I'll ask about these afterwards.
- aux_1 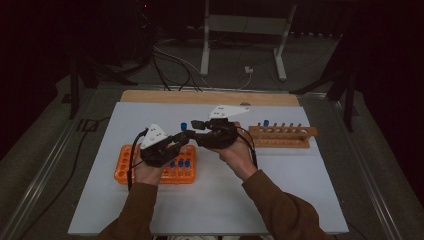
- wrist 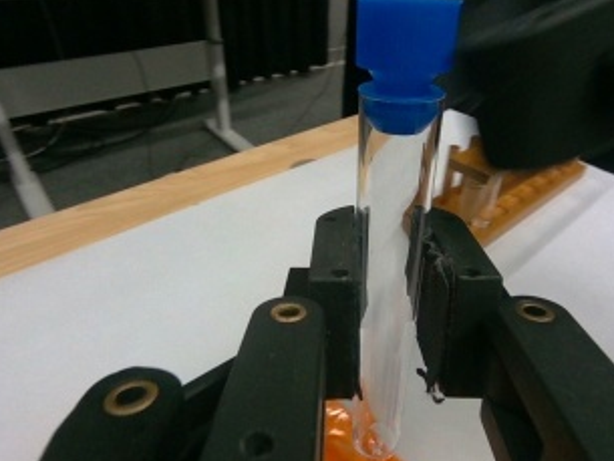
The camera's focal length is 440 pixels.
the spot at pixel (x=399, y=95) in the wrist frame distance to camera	0.064 m.
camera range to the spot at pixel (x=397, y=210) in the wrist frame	0.074 m.
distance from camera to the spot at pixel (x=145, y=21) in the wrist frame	1.889 m.
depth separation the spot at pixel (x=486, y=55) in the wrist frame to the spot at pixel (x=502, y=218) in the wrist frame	0.312 m.
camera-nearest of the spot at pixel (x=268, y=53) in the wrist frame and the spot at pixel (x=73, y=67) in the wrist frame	The spot at pixel (x=73, y=67) in the wrist frame.
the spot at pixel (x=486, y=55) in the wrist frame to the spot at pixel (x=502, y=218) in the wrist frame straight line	0.346 m.
